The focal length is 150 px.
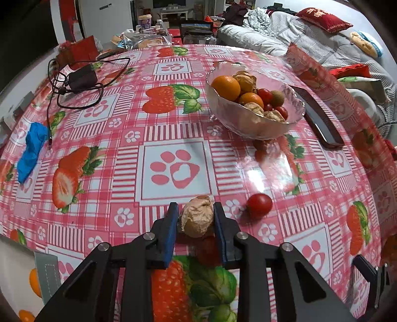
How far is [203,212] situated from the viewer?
0.336 feet

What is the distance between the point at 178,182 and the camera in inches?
5.45

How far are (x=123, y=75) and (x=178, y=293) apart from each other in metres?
0.368

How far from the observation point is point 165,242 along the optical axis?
7.5 cm

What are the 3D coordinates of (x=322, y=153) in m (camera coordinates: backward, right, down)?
(-0.166, 0.189, -0.023)

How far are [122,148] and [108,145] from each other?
0.068 feet

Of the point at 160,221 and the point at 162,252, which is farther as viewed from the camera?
the point at 160,221

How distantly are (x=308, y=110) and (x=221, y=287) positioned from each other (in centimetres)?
28.5

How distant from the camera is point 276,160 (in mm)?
154

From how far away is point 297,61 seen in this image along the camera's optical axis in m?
0.306

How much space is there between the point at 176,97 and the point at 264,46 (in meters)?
1.337

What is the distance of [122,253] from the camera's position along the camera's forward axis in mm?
66

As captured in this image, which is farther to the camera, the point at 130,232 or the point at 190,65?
the point at 190,65

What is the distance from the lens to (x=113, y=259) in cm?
6.1

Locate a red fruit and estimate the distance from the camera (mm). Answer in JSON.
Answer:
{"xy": [208, 250], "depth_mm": 101}

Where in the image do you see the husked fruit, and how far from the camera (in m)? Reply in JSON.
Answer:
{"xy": [197, 218], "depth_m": 0.099}

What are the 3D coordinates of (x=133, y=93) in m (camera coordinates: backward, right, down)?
(-0.208, -0.097, -0.121)

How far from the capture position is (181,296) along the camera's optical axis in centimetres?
8.9

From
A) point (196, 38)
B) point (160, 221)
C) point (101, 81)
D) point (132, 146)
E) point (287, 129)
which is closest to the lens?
point (160, 221)
